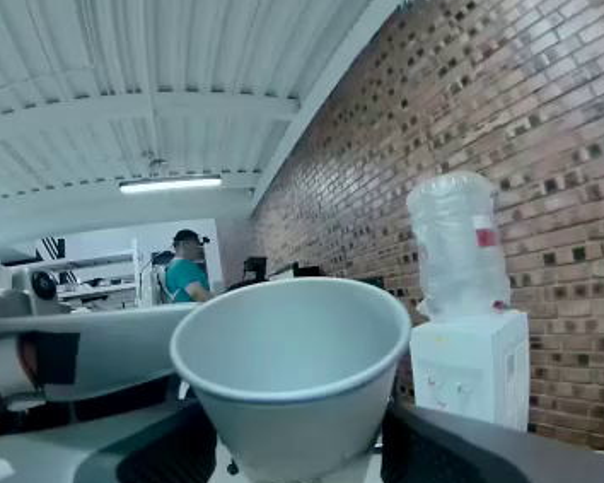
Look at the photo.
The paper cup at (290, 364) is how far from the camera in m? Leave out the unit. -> 0.10
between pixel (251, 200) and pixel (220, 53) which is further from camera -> pixel (251, 200)
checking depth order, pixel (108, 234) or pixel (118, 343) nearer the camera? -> pixel (118, 343)
